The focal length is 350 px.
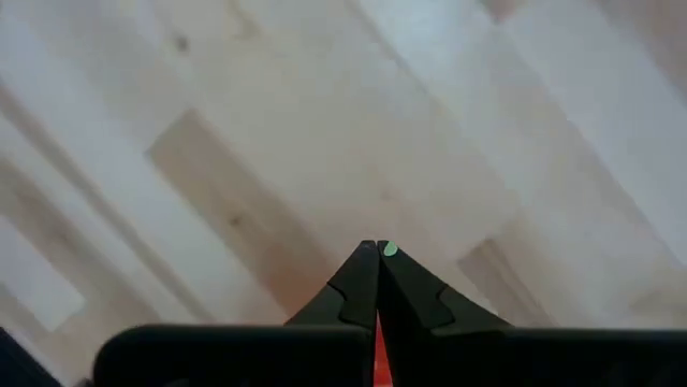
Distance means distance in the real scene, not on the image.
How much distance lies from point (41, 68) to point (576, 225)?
0.950 feet

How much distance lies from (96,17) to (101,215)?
103 millimetres

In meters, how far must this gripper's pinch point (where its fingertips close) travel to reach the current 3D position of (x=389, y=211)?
0.074

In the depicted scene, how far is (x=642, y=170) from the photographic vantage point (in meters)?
0.170

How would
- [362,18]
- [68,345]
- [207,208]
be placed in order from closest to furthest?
[362,18]
[207,208]
[68,345]

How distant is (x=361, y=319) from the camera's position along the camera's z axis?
60 millimetres

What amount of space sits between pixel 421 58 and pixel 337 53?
41 mm

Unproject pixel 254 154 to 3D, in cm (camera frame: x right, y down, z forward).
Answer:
(-4.7, -2.2, 18.1)

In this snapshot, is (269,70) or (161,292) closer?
(269,70)

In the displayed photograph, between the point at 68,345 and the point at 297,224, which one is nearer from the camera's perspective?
the point at 297,224

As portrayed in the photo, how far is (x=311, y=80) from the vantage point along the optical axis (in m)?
0.173

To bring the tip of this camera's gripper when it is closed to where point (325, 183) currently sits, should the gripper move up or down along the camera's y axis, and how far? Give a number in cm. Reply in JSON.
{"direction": "up", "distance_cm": 2.5}

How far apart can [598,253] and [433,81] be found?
12.2cm

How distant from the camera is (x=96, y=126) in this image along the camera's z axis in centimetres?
18.4

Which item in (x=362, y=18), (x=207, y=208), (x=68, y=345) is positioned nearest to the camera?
(x=362, y=18)

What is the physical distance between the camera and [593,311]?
0.598 feet

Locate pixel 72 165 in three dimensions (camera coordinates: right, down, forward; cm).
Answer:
(-14.9, -1.7, 18.9)

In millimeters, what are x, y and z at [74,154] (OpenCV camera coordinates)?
(-147, -23, 188)

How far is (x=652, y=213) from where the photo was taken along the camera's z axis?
173 mm

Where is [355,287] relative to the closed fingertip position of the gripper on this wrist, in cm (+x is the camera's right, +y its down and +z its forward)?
(-0.8, 0.1, -3.6)

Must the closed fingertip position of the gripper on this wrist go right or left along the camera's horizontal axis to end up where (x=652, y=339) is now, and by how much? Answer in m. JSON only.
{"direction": "right", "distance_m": 0.020}

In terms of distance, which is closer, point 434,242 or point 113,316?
point 434,242

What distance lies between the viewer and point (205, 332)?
0.035 m

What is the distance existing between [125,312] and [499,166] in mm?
223

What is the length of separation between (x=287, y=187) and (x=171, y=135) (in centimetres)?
6.7

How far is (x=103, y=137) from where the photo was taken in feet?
0.607

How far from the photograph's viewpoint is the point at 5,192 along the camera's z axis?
0.194 meters
